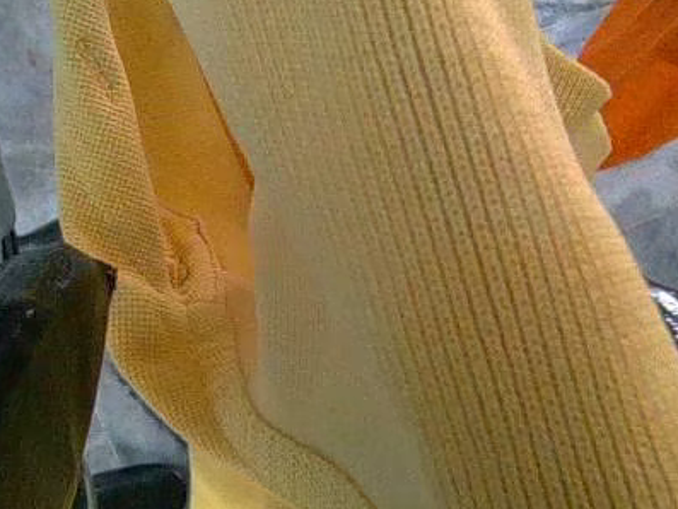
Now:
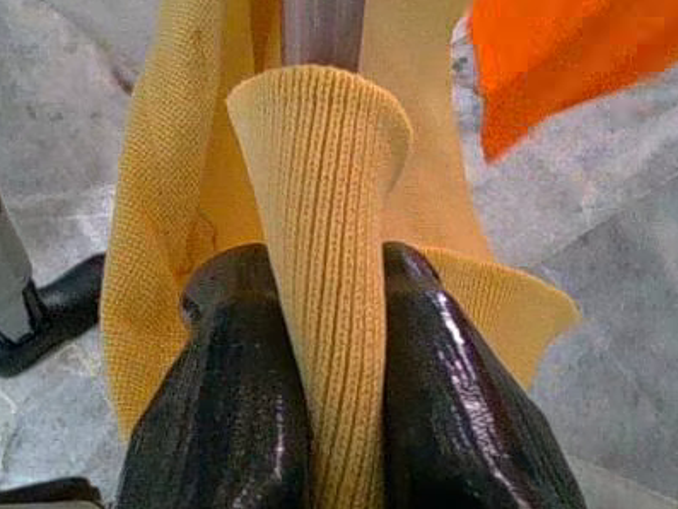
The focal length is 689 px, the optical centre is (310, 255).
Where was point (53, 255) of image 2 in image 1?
[35, 206]
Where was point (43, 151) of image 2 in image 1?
[38, 101]
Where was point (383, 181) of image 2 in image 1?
moved
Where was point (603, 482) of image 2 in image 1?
hidden
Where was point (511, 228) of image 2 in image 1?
hidden
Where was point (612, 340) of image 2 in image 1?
hidden
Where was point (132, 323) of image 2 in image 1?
moved
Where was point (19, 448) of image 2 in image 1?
out of view
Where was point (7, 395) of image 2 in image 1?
out of view
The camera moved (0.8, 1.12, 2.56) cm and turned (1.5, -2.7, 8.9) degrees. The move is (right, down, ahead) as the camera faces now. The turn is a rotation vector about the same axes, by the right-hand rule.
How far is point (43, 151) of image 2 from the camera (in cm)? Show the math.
In image 1: (38, 101)
Lens distortion: small
With the camera's turn undone = (38, 101) rotated by (-1.5, 2.7, -8.9) degrees = (57, 163)
Disparity in x = 57 - 43 = 14 px
Pixels from centre = 57 - 310 = -253 px
Depth = (focal length * move right - pixels from centre * move ahead) / disparity = (689 * 0.8 - (-253) * 2.56) / 14 = (551.2 - (-647.68)) / 14 = 1198.88 / 14 = 85.6 cm
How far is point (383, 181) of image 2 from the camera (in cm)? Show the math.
In image 1: it moved, so can't triangulate
Estimated depth ≈ 7.6 cm
